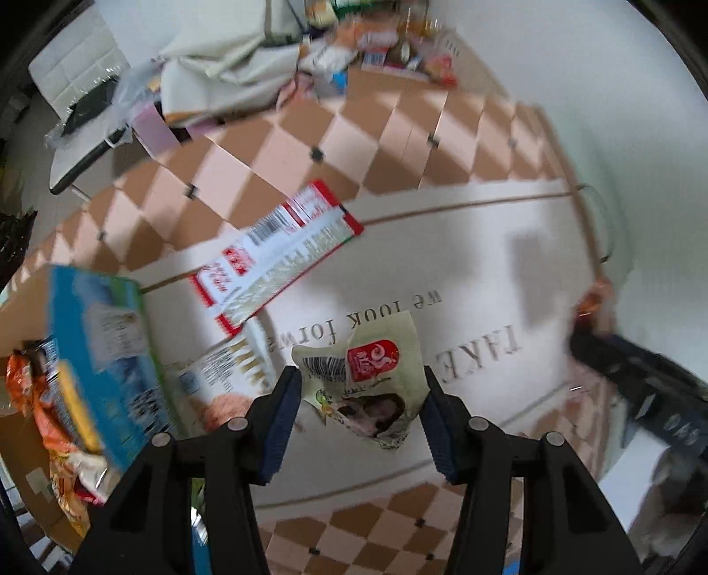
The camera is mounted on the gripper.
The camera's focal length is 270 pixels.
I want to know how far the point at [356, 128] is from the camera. 0.223 m
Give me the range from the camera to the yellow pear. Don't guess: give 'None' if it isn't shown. None
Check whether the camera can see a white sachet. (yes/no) yes
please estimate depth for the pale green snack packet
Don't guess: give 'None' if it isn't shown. 0.099 m
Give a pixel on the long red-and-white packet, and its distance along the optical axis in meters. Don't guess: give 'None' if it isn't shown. [279, 261], 0.206 m
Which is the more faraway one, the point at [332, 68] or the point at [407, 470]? the point at [332, 68]
